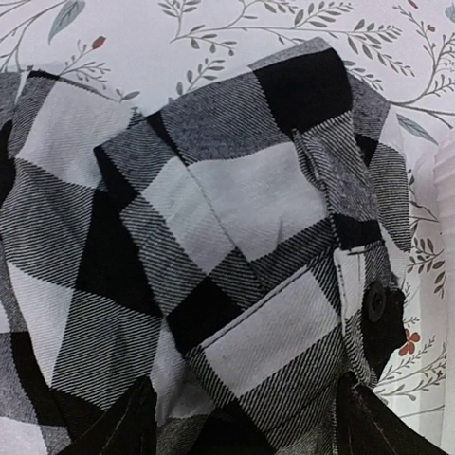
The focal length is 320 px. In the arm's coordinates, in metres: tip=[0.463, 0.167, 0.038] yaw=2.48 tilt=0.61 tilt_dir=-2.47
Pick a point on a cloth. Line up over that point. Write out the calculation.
Cloth: pixel (196, 246)
Where the gripper would land: (245, 391)
Offset right in the image ≈ -0.014 m
Offset up in the image ≈ 0.047 m
Image right, in the arm's axes = (cos(yaw), sin(yaw)) = (cos(2.48), sin(2.48)) = (-0.789, 0.614)
Image up, in the arm's axes = (-sin(yaw), cos(yaw)) = (-0.614, -0.789)
Move = offset right × image right + offset up × image up = -0.014 × (-0.789, 0.614) + 0.047 × (-0.614, -0.789) = (-0.018, -0.046) m
Target = tip + move = (0.463, 0.167) + (-0.018, -0.046) = (0.445, 0.121) m
Length of the move = √((-0.018)² + (-0.046)²) = 0.049 m
Already lined up (within 0.02 m)? 0.049 ≥ 0.02, so no
